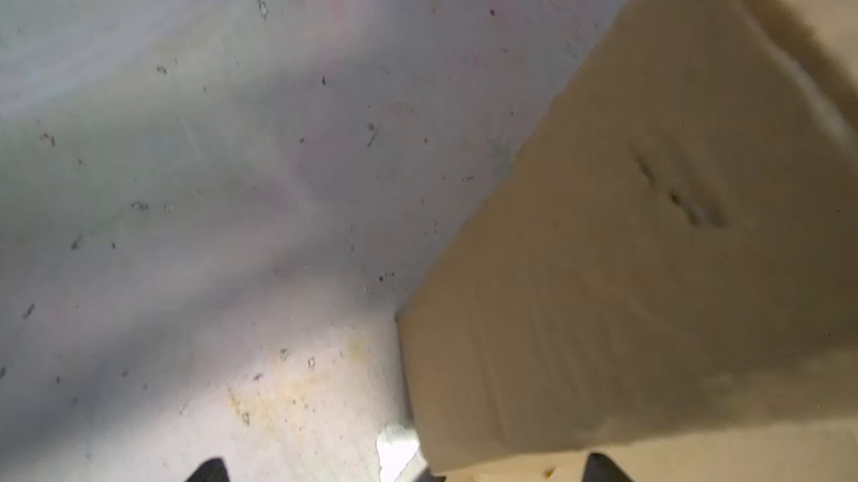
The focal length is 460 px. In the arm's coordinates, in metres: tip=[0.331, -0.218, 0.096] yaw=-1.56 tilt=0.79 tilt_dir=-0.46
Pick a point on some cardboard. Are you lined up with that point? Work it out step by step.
Cardboard: pixel (796, 126)
Spot straight below the gripper: (300, 409)
Offset right in the picture: about 0.023 m
Offset up in the picture: about 0.050 m
Picture right, in the arm's axes = (cos(yaw), sin(yaw)) = (cos(-1.56), sin(-1.56)) = (0.011, -1.000)
Picture up, in the arm's axes = (-sin(yaw), cos(yaw)) = (1.000, 0.011)
Move = offset right * picture right + offset up * picture up = 0.023 * (0.011, -1.000) + 0.050 * (1.000, 0.011) = (0.050, -0.022) m
New position = tip + move = (0.331, -0.218) + (0.050, -0.022) = (0.381, -0.240) m
Distance to move = sqrt(0.050^2 + (-0.022)^2) = 0.055 m
Lined up (within 0.02 m)? 0.055 >= 0.02, so no
